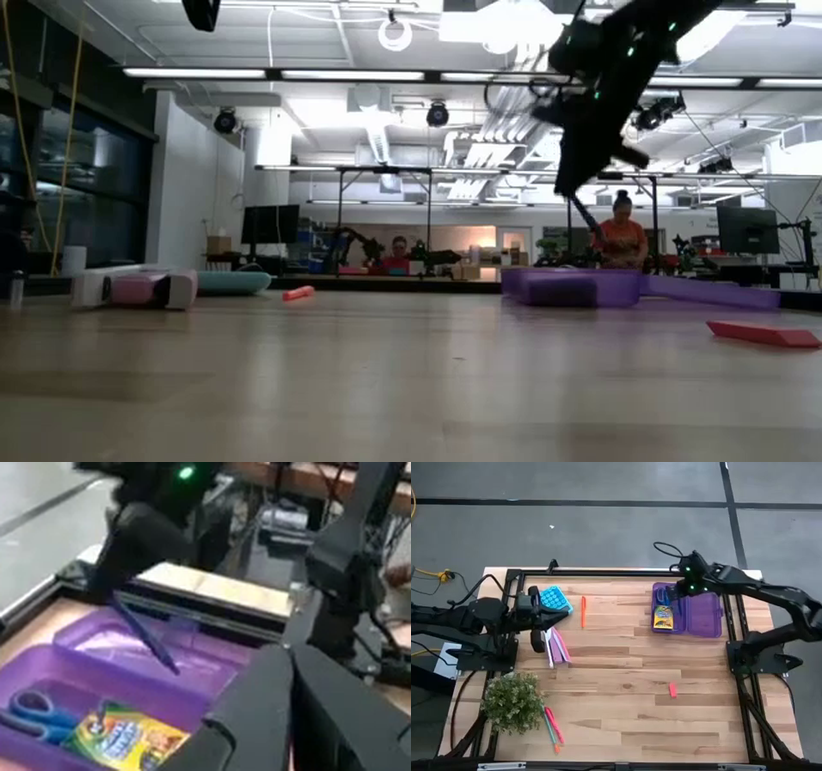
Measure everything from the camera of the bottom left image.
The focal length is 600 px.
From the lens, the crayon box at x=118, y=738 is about 55.5 cm away.
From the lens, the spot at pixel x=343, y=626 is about 73.7 cm away.
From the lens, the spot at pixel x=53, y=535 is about 313.9 cm away.
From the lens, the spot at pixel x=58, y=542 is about 305.8 cm away.
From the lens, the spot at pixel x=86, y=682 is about 62.9 cm away.
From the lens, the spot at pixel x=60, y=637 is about 68.0 cm away.
